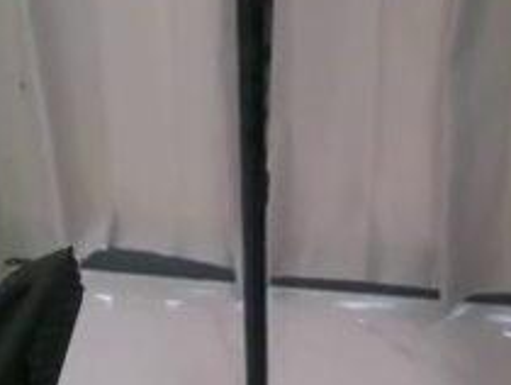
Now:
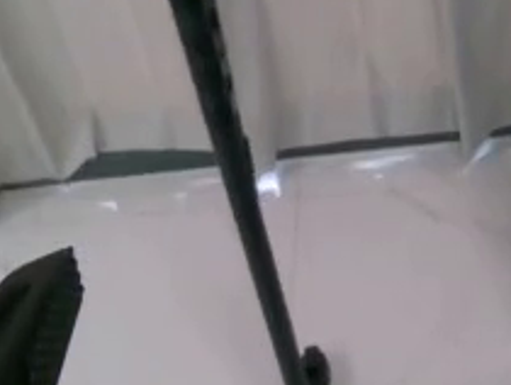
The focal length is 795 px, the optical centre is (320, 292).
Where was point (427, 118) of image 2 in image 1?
[413, 274]
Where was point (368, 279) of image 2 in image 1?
out of view
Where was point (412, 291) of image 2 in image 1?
out of view
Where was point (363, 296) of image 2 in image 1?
out of view
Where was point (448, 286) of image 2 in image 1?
out of view
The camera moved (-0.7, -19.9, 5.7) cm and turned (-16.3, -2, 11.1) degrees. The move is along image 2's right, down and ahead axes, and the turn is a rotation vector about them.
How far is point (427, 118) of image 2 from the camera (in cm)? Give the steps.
Match in image 1: (413, 274)
Lens distortion: small
Corrected for the turn = (413, 274) rotated by (16.3, 2, -11.1) degrees = (419, 19)
Shift in y = 19 - 118 = -99 px
Pixels from centre = 19 - 292 = -273 px
Depth = (focal length * move down - pixels from centre * move ahead) / shift = (795 * (-19.9) - (-273) * 5.7) / (-99) = (-15820.5 - (-1556.1)) / (-99) = -14264.4 / (-99) = 144.1 cm
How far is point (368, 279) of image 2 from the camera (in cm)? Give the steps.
Match in image 1: out of view, so can't triangulate
Depth by eye ~ 124.5 cm
